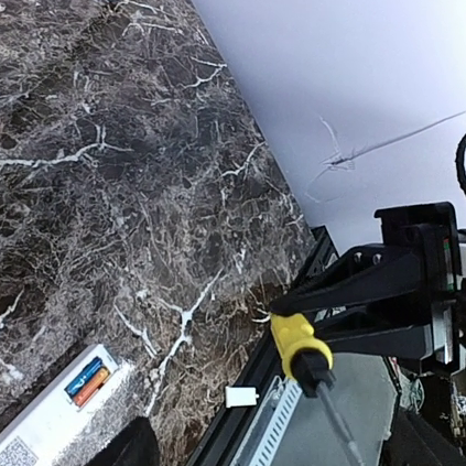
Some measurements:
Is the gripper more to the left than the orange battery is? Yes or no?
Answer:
no
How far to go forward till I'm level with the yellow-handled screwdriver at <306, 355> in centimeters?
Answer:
Along the tool axis, the yellow-handled screwdriver at <306, 355> sits beyond the tool tip by 5.3 centimeters.
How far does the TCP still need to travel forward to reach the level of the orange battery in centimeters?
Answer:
Only counting the approach direction, the orange battery is forward of the fingertip plane by 14.8 centimeters.
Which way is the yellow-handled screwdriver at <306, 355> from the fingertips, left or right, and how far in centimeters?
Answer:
Compared with the fingertips, the yellow-handled screwdriver at <306, 355> sits off to the side by 1.3 centimeters to the right.
